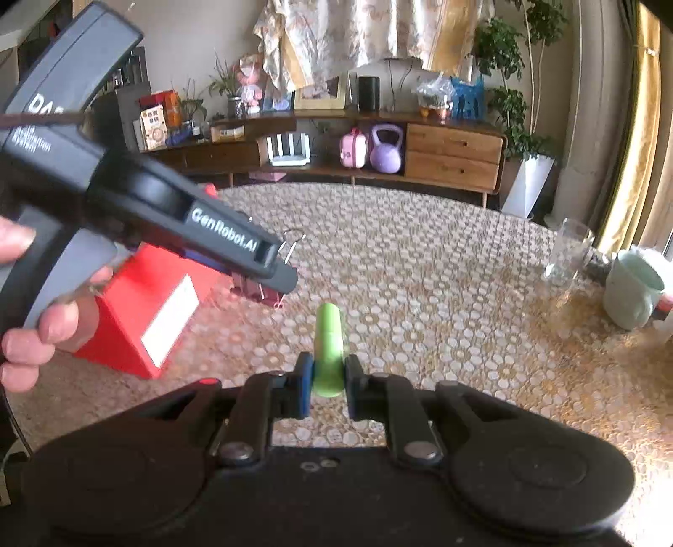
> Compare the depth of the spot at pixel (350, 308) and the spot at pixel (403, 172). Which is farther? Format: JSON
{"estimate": "spot at pixel (403, 172)"}
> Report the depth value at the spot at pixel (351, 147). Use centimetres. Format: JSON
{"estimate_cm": 153}
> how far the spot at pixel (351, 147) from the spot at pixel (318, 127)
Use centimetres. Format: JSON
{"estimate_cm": 43}
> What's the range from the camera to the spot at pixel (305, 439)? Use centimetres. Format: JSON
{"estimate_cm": 21}
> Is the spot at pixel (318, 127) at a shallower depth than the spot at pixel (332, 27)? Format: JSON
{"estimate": false}
